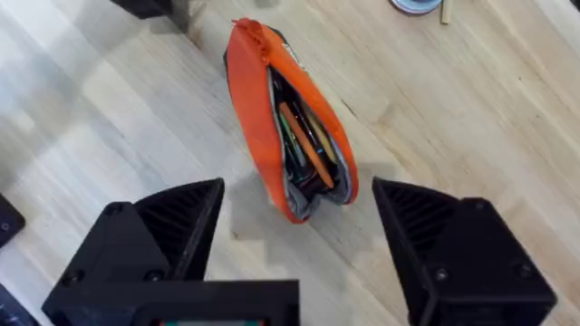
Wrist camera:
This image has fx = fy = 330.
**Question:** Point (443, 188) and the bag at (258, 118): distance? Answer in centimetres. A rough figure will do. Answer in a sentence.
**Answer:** It's about 26 centimetres.

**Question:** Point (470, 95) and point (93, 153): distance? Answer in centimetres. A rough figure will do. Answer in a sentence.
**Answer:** It's about 48 centimetres.

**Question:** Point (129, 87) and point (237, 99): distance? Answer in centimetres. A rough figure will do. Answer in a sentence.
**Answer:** It's about 15 centimetres.

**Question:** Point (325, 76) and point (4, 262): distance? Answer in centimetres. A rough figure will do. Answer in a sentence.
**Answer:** It's about 44 centimetres.

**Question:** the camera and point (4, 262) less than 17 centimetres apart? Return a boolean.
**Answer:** False

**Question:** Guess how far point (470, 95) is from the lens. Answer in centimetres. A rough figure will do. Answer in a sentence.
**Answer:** The depth is 43 centimetres.

